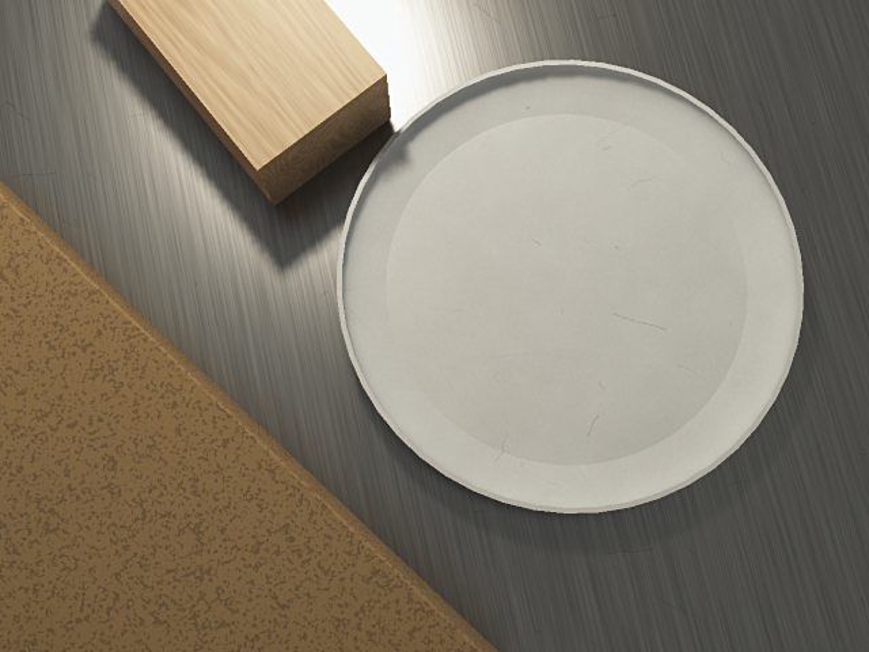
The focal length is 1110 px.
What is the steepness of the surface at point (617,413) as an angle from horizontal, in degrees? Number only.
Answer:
0
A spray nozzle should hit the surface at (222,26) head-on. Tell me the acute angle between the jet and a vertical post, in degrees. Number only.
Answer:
0
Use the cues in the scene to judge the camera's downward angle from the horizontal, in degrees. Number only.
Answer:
78
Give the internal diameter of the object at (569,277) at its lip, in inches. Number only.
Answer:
5.9
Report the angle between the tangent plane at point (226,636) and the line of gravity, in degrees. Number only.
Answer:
90
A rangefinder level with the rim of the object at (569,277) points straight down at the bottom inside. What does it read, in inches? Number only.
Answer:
0.4
